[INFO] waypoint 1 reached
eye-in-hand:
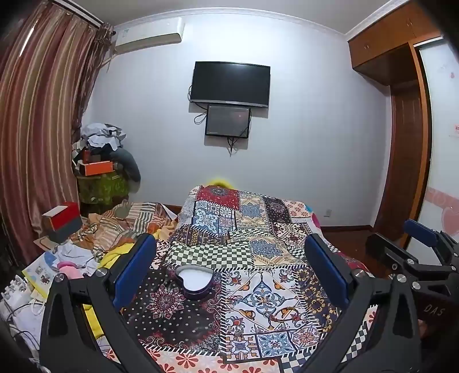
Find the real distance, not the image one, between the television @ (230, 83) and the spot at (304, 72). About 2.7 feet.
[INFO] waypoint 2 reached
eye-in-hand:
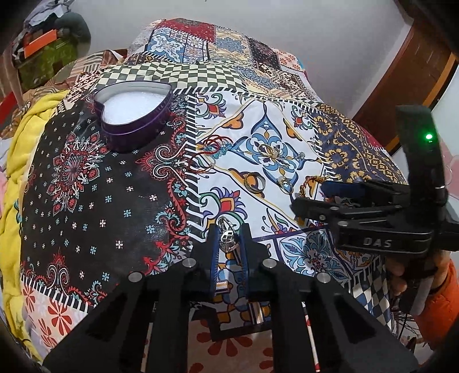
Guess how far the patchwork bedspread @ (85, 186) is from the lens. Approximately 0.4 feet.
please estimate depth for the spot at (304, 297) I'd estimate 0.2 feet.
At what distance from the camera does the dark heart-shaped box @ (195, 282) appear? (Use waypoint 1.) Maybe 1.2 feet.
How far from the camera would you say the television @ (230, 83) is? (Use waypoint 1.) Somewhere near 4.7 feet.
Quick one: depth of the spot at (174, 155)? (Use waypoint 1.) The spot at (174, 155) sits about 5.5 feet away.
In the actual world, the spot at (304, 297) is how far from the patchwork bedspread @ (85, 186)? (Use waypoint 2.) I get 0.6 feet.
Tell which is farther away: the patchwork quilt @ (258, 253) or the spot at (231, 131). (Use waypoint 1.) The spot at (231, 131) is farther.
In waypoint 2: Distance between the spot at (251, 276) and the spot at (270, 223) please That's roughly 0.3 feet.
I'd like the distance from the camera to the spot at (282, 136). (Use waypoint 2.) Its depth is about 0.8 feet.
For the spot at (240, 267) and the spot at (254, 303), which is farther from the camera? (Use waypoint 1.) The spot at (240, 267) is more distant.
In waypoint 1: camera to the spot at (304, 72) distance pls The depth is 4.8 feet.
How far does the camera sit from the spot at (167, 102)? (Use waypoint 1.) Looks like 5.1 feet.
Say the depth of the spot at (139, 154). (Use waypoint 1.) I'd estimate 5.5 feet.
